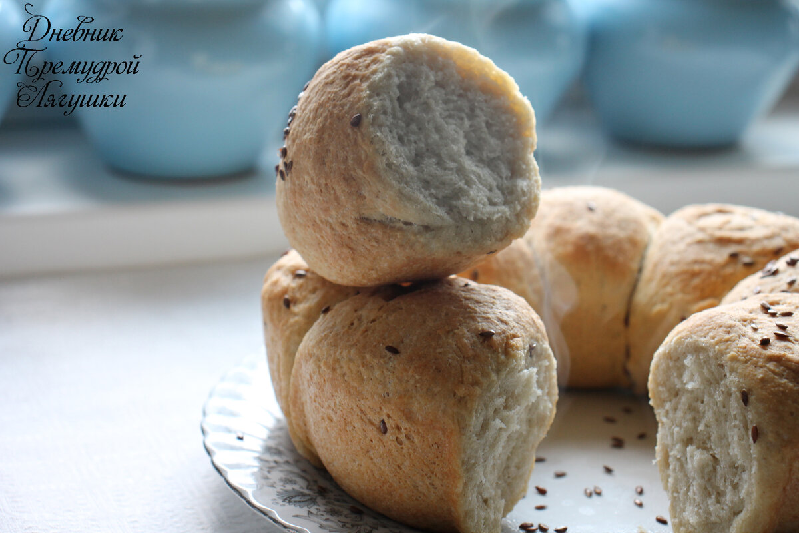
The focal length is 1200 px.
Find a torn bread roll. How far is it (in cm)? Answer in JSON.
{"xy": [406, 164], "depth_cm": 31.9}
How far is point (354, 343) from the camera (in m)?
0.342
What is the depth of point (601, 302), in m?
0.437
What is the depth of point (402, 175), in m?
0.318
